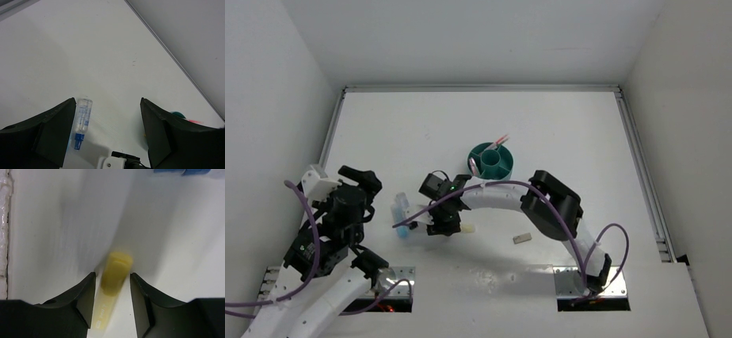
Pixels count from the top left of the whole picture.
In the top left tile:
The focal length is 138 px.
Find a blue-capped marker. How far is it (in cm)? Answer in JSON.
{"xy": [81, 123], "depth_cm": 36.3}
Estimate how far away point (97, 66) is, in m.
0.45
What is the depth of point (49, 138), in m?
0.09
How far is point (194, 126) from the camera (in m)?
0.07
